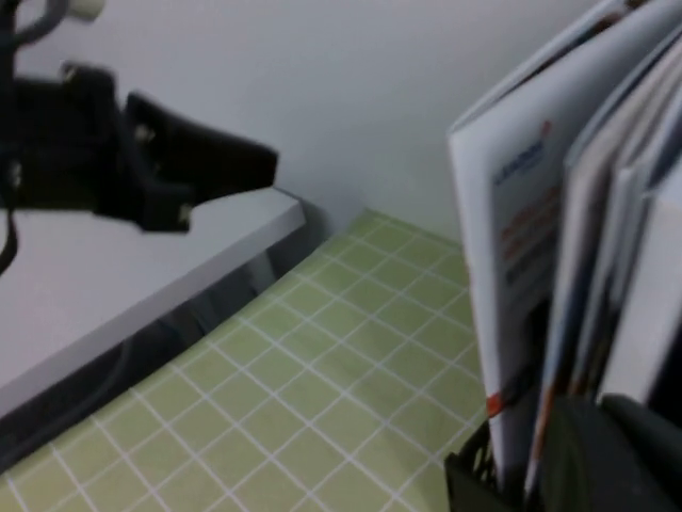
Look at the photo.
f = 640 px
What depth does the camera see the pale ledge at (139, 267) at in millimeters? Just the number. 733
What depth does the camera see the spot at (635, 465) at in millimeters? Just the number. 89
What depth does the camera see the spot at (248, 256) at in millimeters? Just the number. 755
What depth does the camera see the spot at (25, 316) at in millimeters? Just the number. 704
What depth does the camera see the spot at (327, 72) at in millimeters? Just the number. 641
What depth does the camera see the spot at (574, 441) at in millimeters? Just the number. 96
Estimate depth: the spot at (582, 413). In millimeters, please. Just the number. 104
